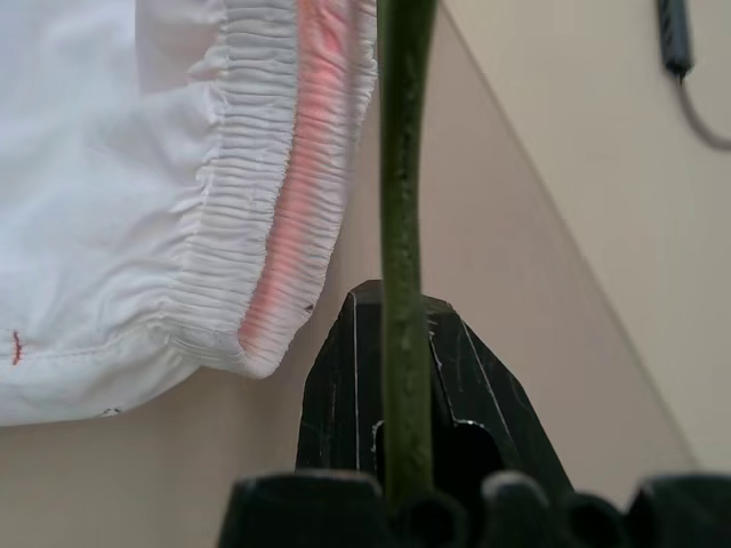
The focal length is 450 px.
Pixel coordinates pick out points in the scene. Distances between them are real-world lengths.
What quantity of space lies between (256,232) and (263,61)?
0.04m

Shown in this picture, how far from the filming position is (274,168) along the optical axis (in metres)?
0.10

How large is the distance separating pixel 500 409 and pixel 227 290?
0.06m

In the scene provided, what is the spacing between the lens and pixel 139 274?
0.10m

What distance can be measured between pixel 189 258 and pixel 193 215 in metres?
0.01

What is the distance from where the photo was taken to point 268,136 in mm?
103

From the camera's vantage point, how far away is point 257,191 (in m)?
0.10

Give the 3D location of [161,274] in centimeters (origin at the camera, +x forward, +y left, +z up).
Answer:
(10.2, 4.5, 0.0)

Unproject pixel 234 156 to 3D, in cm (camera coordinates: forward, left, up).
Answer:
(10.2, 2.8, 2.6)

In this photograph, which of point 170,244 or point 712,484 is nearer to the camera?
point 712,484

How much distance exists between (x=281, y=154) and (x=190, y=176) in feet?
0.07

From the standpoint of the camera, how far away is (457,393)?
0.06 m

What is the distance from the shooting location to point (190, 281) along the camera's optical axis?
3.93 inches

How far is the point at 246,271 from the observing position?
0.328 feet

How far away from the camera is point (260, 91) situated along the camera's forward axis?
0.10 metres

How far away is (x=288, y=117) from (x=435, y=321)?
0.06 metres

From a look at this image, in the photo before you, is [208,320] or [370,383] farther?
[208,320]

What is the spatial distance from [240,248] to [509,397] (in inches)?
2.55

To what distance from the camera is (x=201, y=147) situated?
0.10 metres

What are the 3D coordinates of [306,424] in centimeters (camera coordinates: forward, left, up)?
(6.1, 0.7, -2.1)
